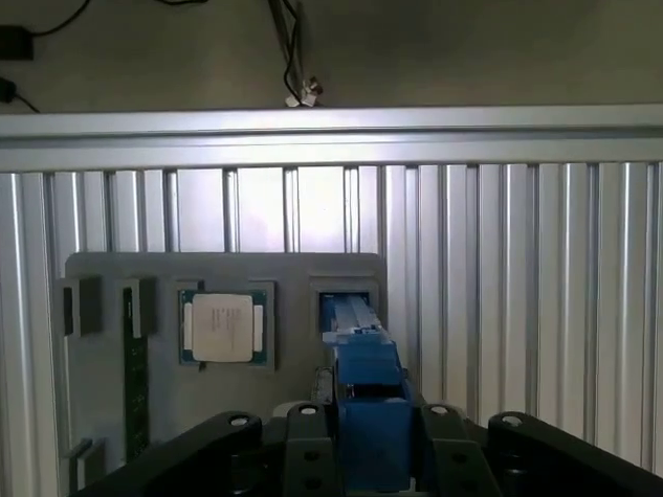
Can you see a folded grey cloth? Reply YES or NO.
NO

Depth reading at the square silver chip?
0.251 m

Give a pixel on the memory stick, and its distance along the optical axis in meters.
column 135, row 375, 0.258 m

